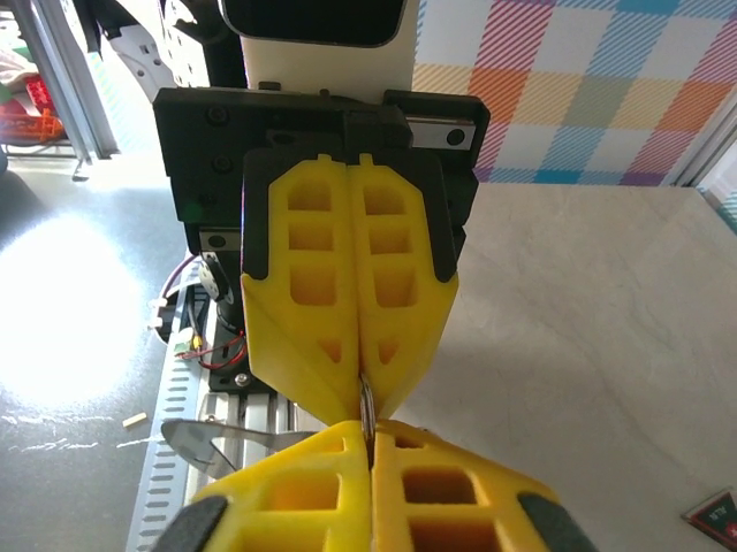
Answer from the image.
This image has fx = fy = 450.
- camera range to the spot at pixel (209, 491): 6.6 centimetres
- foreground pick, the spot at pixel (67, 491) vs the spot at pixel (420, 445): The spot at pixel (420, 445)
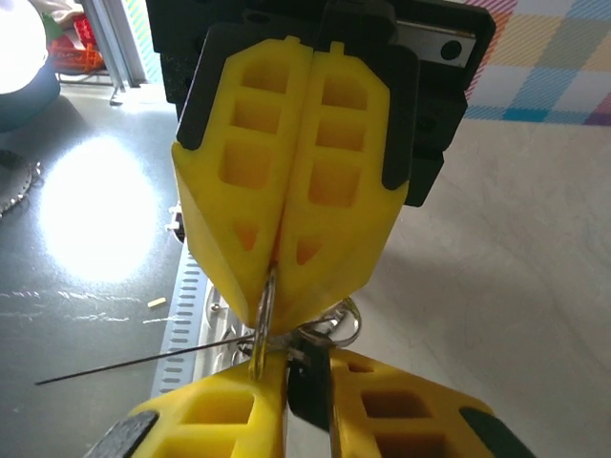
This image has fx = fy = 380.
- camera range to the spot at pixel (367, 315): 46.1 centimetres
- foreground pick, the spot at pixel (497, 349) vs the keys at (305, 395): The keys at (305, 395)
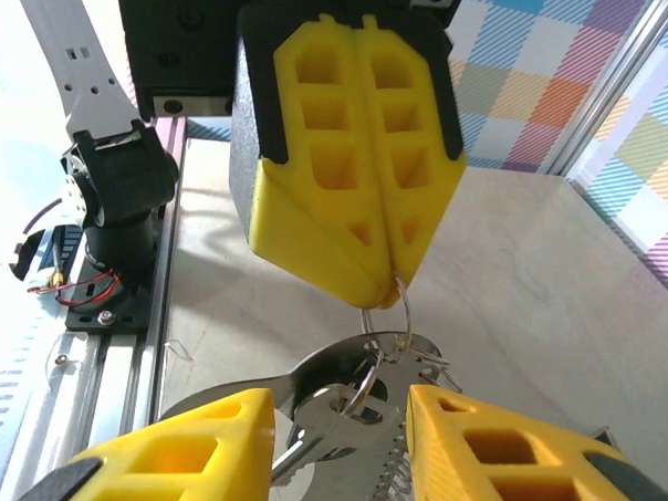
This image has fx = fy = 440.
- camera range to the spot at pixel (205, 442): 7.1 centimetres
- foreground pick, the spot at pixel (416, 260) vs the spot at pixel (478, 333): The spot at pixel (416, 260)
